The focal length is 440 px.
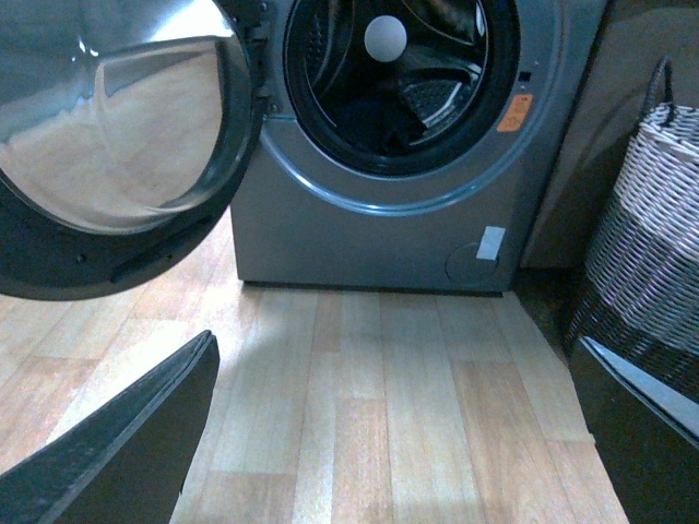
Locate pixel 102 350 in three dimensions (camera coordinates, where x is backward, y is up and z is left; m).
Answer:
(-0.809, -0.155, 0.461)

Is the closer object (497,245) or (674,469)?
(674,469)

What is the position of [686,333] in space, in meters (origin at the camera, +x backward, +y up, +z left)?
(-0.711, -0.108, -0.556)

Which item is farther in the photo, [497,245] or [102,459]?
[497,245]

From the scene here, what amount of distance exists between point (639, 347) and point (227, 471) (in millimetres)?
735

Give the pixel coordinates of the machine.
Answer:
(371,236)

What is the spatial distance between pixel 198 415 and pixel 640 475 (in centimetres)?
8.7

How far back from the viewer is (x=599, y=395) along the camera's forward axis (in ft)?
0.296

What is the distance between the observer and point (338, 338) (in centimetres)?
86.7

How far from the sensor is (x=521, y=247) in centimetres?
92.0

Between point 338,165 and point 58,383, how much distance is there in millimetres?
624

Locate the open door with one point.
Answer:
(109, 164)

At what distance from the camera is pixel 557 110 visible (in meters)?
0.743

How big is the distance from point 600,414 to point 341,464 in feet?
2.039

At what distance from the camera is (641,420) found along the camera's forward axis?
7.9cm

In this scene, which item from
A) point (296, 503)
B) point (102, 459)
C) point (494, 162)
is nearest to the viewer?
point (102, 459)

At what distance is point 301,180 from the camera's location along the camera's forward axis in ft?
2.734

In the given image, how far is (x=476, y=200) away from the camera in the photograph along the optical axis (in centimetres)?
84.7

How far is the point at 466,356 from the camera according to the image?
84.8 cm
